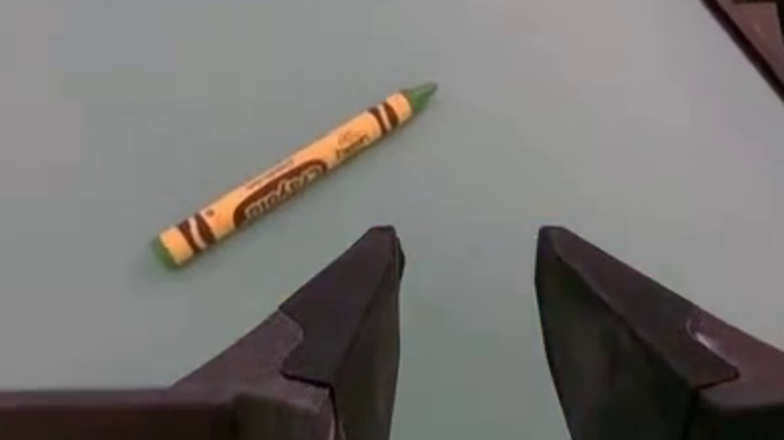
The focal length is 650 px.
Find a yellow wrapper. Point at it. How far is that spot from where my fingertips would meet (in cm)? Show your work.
Where the fingertips would meet: pixel (469, 260), depth ≈ 11.0 cm
Yellow wrapper: pixel (292, 173), depth ≈ 17.8 cm
Forward = object depth - fingertip depth = 17.8 - 11.0 = 6.8 cm
Right of the fingertips ≈ -4.2 cm
Down from the fingertips ≈ -1.2 cm
Straight-line distance = √(forward² + right² + down²) = √(6.8² + (-4.2)² + (-1.2)²) = 8.1 cm
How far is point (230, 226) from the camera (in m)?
0.168
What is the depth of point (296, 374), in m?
0.061
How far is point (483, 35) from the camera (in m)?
0.231
